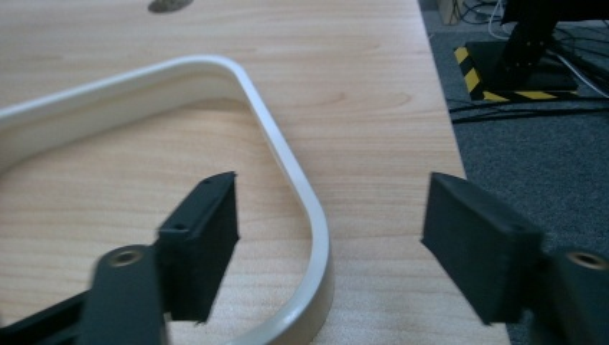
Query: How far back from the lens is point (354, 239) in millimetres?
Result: 146 millimetres
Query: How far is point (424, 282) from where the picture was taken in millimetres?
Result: 131 millimetres
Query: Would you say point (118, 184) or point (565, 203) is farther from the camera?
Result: point (565, 203)
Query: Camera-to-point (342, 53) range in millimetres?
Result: 241 millimetres
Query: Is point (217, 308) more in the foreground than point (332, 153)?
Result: yes
